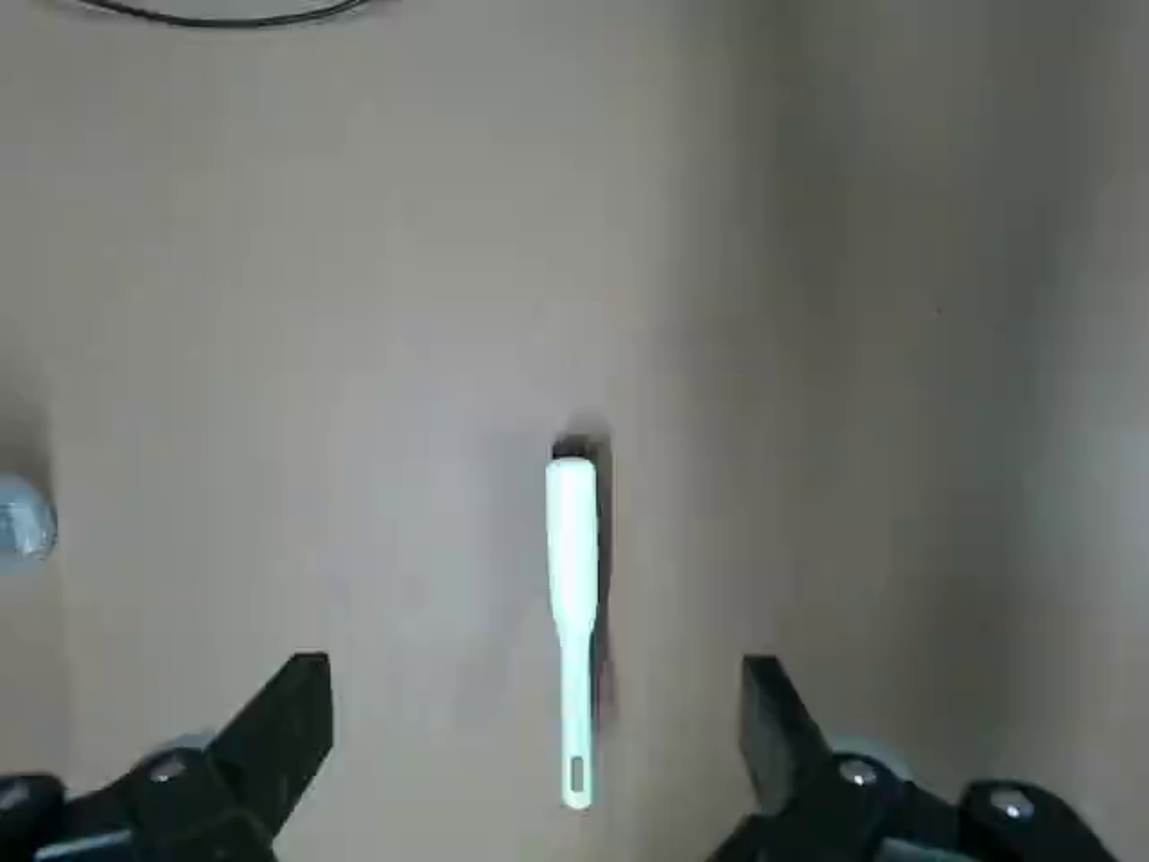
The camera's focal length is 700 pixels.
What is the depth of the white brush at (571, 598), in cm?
55.6
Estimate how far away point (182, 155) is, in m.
0.56
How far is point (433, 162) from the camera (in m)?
0.56
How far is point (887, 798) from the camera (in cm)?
9.3
